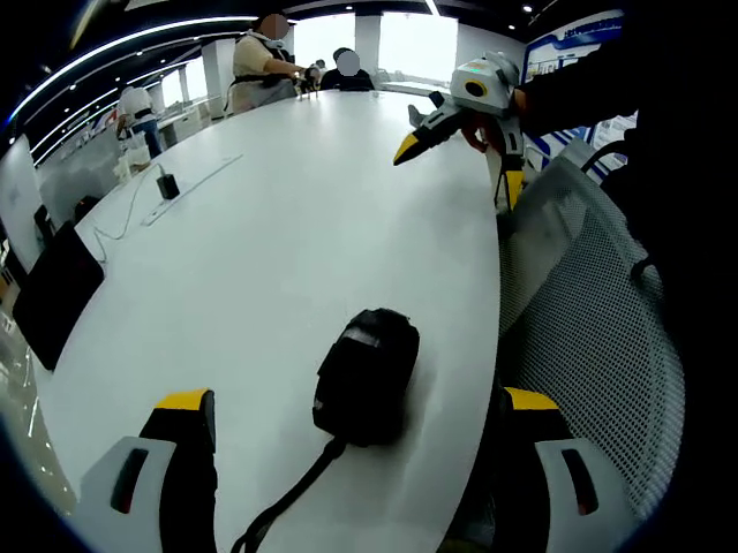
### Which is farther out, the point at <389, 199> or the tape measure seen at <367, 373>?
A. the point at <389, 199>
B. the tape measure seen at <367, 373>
A

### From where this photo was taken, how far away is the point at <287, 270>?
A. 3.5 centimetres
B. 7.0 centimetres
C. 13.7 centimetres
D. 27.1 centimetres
D

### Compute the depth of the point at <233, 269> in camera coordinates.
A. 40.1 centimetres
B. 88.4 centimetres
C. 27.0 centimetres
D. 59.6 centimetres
C

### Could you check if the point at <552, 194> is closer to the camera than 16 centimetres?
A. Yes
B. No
B

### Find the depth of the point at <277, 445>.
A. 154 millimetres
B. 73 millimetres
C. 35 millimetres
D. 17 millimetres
A

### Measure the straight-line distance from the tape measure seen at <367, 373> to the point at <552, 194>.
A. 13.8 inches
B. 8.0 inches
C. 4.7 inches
A

